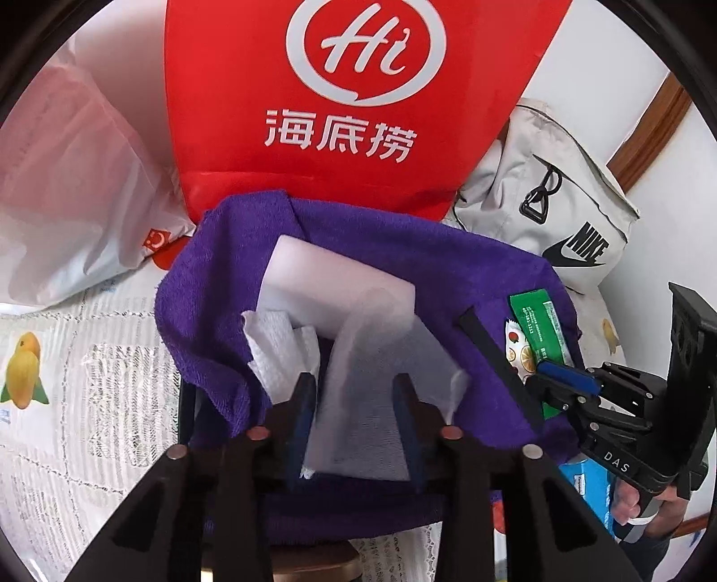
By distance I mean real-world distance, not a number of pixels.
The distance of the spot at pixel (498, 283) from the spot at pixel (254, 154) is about 24.2 cm.
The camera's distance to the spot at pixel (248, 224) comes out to 16.8 cm.
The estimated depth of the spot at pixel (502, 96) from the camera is 12.0 cm.
